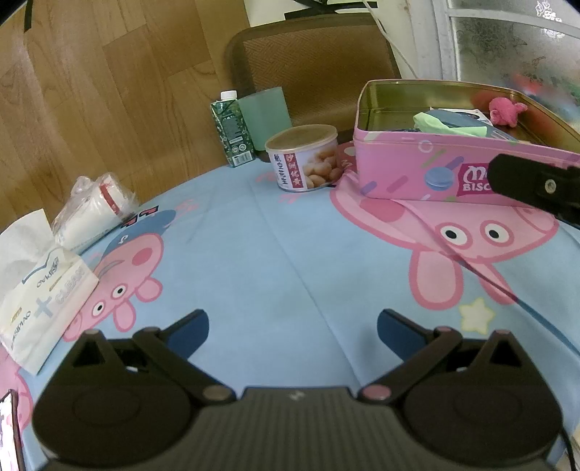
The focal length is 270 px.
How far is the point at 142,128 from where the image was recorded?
1.316ft

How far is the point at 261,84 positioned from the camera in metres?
0.428

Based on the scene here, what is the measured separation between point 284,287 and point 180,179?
0.385 m

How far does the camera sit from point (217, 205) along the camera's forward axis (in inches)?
12.98

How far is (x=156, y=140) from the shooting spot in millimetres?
426

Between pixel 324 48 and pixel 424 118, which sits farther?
pixel 324 48

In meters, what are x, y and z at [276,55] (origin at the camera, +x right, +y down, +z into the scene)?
(-0.038, -0.353, 0.404)

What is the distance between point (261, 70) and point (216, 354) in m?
0.465

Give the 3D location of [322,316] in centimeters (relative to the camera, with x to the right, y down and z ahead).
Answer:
(1.7, 4.6, 17.4)

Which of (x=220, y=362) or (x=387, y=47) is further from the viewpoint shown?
(x=387, y=47)

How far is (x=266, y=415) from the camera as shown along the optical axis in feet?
0.169

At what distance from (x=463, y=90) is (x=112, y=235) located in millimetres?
664

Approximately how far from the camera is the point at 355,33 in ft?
1.378

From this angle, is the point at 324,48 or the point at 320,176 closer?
the point at 320,176

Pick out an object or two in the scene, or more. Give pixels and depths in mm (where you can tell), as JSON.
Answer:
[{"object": "light green cloth", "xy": [434, 124], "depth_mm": 235}, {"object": "round snack can", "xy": [303, 158], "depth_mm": 274}, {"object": "brown chair", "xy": [312, 73], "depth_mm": 443}, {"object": "plastic-wrapped roll", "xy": [94, 207], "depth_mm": 328}, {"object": "tissue pack", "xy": [40, 294]}, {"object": "pink Macaron biscuit tin", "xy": [417, 170], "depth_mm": 220}]

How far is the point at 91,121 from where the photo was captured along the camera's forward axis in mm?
346

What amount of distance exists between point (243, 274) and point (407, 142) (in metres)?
0.179

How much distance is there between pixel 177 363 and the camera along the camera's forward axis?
6.9 centimetres
